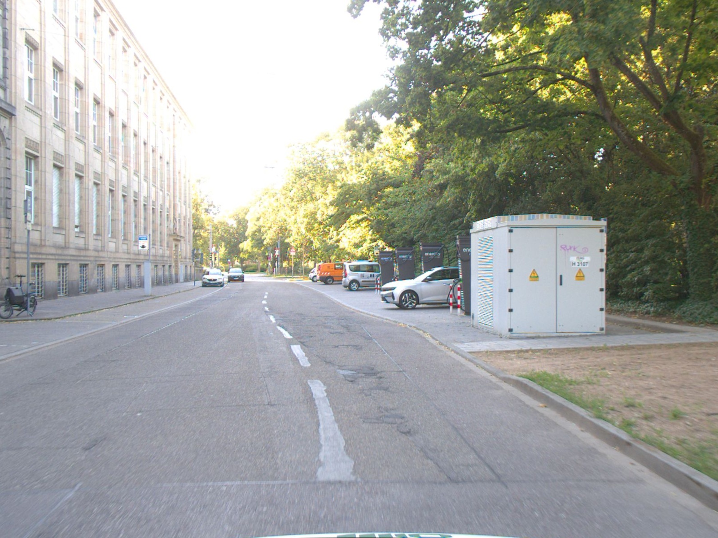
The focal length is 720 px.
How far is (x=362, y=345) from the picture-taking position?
14123mm

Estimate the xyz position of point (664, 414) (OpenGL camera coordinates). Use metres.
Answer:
(3.01, -1.36, -7.14)

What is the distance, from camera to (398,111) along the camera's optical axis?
1861 centimetres

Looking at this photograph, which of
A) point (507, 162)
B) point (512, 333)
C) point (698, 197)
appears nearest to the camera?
point (512, 333)

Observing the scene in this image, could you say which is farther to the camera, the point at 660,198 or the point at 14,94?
the point at 14,94

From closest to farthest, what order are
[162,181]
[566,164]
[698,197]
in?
1. [698,197]
2. [566,164]
3. [162,181]

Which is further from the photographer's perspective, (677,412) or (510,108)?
(510,108)

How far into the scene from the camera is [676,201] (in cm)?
1968

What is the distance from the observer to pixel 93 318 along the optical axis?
22.0 metres

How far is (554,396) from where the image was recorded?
26.3ft

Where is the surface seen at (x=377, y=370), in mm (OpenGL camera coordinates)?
(267, -1420, -10671)

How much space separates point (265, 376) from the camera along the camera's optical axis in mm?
9972

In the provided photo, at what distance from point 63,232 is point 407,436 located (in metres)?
29.8

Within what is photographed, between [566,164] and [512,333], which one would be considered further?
[566,164]

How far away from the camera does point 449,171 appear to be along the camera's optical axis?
29.3m

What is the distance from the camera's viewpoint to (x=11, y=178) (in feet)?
87.1

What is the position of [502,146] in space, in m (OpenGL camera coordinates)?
(4.98, 4.04, -25.15)

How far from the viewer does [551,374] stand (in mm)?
9560

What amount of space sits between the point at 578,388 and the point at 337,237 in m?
64.8

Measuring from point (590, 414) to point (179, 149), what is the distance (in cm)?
6593

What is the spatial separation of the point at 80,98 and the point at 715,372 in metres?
34.1

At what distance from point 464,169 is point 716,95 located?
756cm

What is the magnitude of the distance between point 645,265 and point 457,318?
5167 mm
